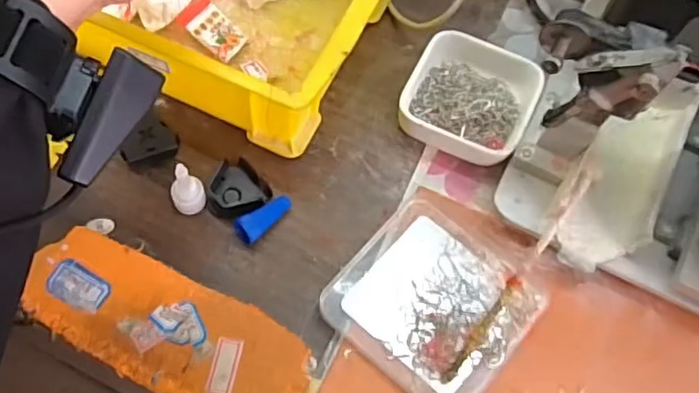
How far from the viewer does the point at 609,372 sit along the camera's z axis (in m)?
0.384

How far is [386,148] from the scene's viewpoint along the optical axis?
1.431ft

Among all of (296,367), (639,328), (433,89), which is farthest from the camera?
(433,89)

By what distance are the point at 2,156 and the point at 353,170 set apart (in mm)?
236

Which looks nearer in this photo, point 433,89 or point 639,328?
point 639,328

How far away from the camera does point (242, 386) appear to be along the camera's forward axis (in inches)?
13.65

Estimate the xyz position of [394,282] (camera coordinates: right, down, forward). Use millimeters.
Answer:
(27, 54, 390)

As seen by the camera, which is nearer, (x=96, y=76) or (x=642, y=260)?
(x=96, y=76)

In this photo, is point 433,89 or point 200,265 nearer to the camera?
point 200,265

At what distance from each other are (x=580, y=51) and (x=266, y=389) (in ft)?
0.805

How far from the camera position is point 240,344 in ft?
1.169

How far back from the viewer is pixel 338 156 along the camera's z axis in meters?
0.430

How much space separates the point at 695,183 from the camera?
41.9 centimetres

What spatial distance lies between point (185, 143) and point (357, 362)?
0.621ft

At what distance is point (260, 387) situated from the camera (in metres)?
0.347

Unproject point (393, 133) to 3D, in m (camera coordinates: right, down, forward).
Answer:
(0.030, -0.044, 0.442)

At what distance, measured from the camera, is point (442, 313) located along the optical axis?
1.253ft

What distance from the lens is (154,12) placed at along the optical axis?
1.454 feet

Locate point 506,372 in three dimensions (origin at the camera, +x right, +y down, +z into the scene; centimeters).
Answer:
(9.2, 10.5, 37.3)

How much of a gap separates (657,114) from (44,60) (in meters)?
0.374

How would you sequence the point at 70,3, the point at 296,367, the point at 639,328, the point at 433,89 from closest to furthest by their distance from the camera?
1. the point at 70,3
2. the point at 296,367
3. the point at 639,328
4. the point at 433,89

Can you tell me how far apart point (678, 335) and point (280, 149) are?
274 millimetres

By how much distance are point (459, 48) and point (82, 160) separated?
28.4 cm
